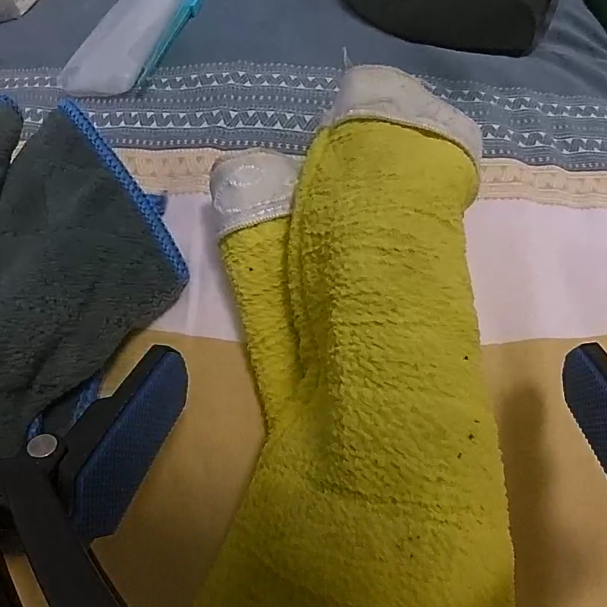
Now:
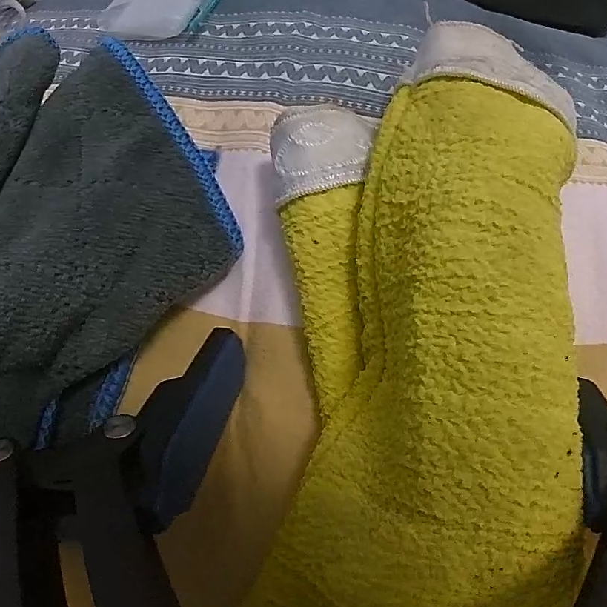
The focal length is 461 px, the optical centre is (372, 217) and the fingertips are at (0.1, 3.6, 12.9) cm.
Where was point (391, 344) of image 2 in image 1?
[321, 354]
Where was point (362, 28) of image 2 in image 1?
[291, 73]
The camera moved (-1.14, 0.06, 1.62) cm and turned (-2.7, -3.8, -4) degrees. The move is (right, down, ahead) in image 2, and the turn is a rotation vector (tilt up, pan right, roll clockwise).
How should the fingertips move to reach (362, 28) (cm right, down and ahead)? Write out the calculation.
In image 1: (291, 73)
Lens distortion: too large to triangulate
Depth by eye: about 14.0 cm
Right of the camera: about -0.3 cm
Down from the camera: about -6.1 cm
Offset = (right, down, depth) - fingertips = (-0.3, -6.1, 14.0) - (0.1, 3.6, 12.9) = (-0.4, -9.7, 1.1) cm
Between the fingers? no
